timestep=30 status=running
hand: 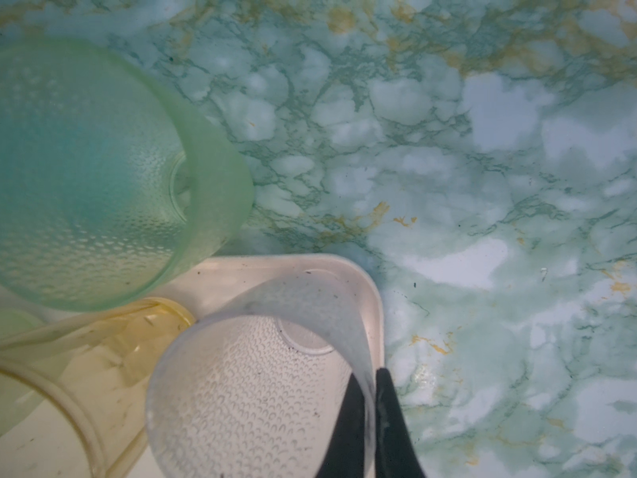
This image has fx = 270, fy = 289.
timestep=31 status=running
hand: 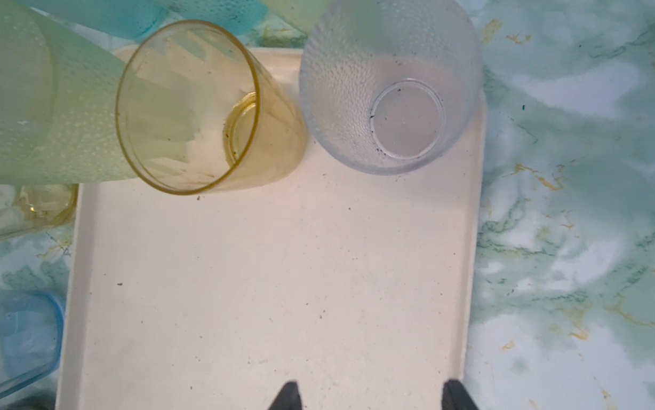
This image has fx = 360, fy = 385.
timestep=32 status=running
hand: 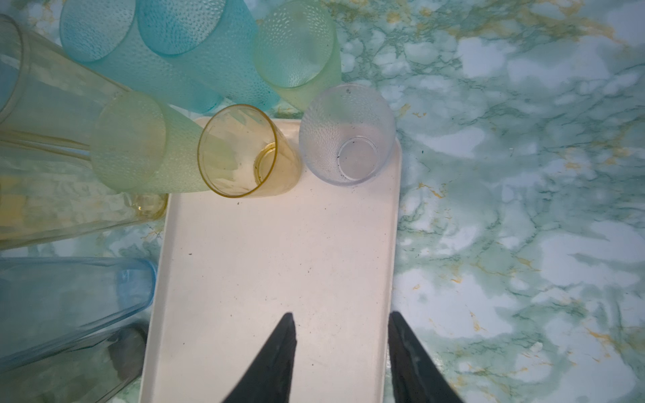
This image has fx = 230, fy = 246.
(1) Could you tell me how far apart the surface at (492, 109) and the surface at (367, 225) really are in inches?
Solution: ~6.5 in
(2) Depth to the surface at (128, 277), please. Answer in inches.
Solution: ~9.8 in
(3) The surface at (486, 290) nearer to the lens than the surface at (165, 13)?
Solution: no
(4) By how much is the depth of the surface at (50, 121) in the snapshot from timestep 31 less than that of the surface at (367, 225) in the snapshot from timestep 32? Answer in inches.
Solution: 2.8 in
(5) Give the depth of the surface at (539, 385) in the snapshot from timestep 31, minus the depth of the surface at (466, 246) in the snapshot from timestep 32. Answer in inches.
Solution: -1.1 in
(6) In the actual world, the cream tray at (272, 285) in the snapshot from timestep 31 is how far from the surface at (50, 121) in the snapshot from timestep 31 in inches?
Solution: ~5.4 in
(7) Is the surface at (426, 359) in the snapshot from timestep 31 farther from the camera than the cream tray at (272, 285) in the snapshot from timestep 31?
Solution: no
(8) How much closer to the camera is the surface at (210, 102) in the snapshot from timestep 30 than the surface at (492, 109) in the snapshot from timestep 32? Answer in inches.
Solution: 2.6 in
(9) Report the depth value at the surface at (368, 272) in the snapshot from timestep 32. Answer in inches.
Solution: ~9.2 in
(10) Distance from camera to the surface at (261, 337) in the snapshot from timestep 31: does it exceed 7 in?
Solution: yes
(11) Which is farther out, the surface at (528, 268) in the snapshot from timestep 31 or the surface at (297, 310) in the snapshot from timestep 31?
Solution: the surface at (297, 310) in the snapshot from timestep 31
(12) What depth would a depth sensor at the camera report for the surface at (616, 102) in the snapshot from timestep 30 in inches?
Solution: ~5.1 in
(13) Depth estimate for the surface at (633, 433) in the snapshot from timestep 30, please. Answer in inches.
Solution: ~6.0 in
